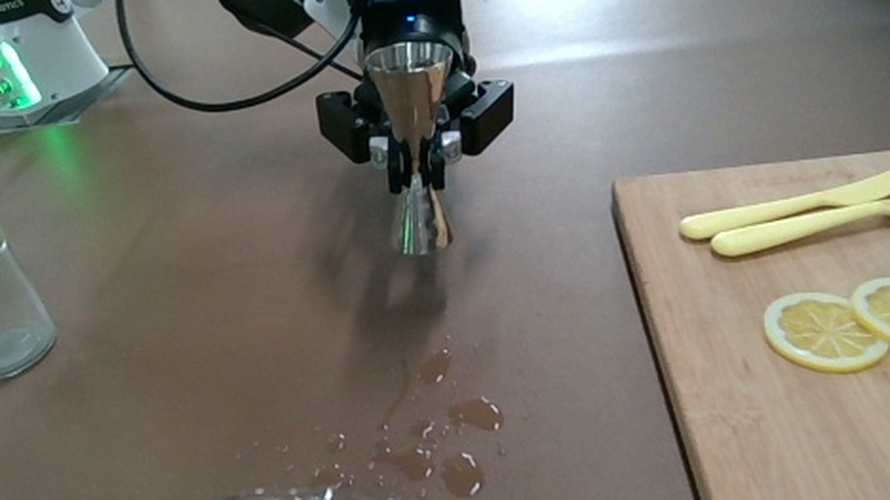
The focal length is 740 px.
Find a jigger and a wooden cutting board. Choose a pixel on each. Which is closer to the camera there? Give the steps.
Jigger: at (409, 73), depth ≈ 40.7 cm
Wooden cutting board: at (835, 481), depth ≈ 31.2 cm
Depths: 31.2 < 40.7
Closer to the camera: wooden cutting board
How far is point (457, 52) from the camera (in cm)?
45.1
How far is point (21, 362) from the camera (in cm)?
51.2
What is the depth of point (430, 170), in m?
0.445
